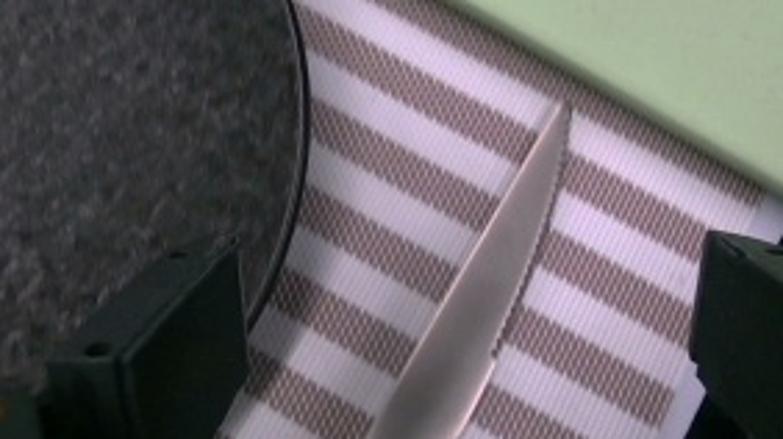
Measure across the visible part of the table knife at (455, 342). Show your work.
Actual span ~ 2.0 cm
Edges: (428, 327), (494, 364)
Span in the image = sqrt((494 - 428)**2 + (364 - 327)**2) = 76 px
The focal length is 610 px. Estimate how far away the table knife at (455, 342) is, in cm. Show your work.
Depth = focal length * actual span / span in the image = 610 * 2.0 / 76 = 16.1 cm
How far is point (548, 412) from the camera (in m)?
0.164
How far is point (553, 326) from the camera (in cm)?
16.9
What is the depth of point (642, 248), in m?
0.172
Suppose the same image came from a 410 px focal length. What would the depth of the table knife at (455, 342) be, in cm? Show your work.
Depth = focal length * actual span / span in the image = 410 * 2.0 / 76 = 10.8 cm
